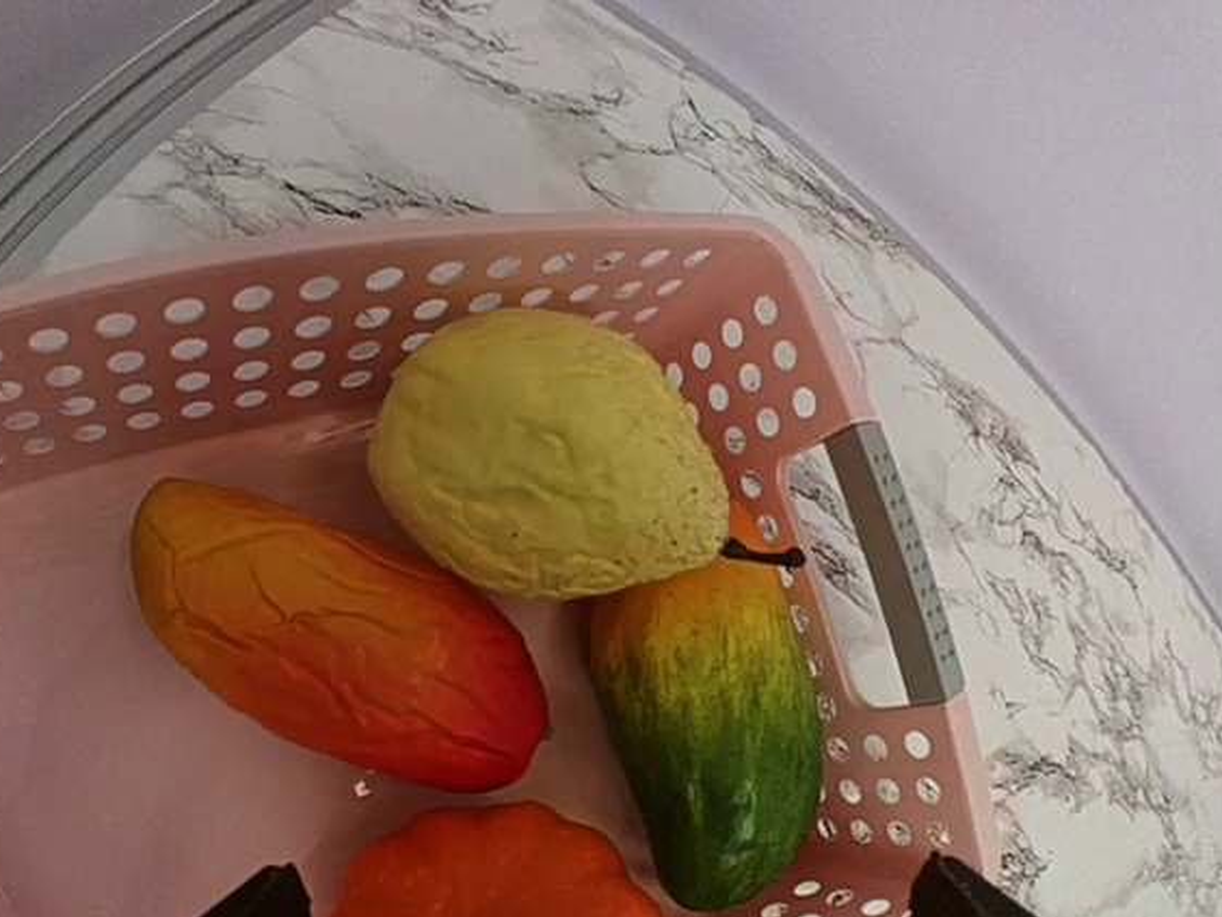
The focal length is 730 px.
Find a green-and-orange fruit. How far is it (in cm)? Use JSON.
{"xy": [710, 725], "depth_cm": 18.4}
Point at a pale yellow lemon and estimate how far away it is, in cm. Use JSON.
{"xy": [537, 455], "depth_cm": 15.9}
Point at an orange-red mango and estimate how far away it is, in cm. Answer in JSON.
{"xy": [334, 636], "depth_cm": 14.9}
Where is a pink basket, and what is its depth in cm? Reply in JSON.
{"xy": [117, 349], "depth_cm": 13.0}
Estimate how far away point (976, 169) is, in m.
0.341
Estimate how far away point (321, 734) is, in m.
0.149
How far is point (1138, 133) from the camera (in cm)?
27.1
